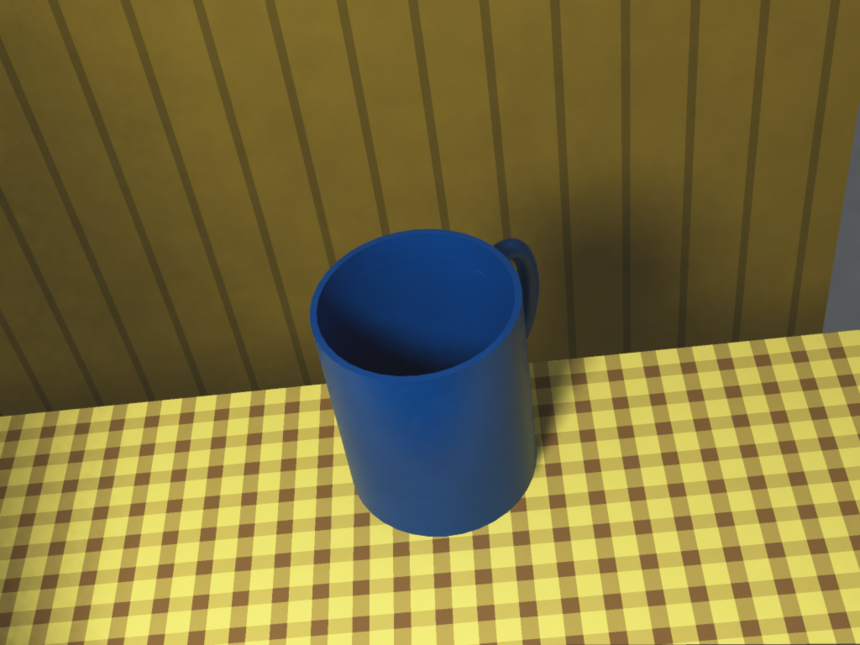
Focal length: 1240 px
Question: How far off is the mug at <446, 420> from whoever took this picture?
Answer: 20.3in

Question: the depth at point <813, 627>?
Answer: 20.5in

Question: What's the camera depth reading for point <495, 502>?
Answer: 22.3in

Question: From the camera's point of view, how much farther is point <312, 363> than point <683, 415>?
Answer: 20.0in

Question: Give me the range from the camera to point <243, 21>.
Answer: 33.8in

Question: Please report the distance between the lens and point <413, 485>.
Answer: 21.5in

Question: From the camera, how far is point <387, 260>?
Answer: 22.2in

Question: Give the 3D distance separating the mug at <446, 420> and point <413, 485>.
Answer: 1.9in

